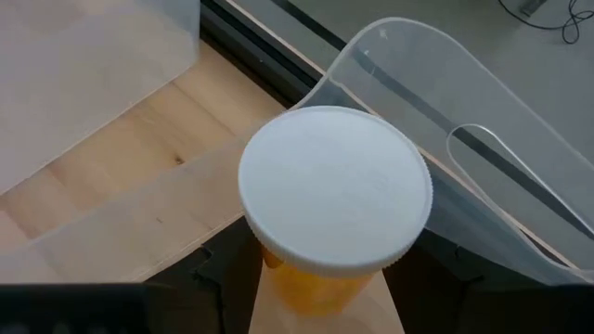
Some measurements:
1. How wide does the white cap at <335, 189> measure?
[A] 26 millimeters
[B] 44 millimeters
B
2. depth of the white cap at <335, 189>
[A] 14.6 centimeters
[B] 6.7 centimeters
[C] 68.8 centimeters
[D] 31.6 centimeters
B
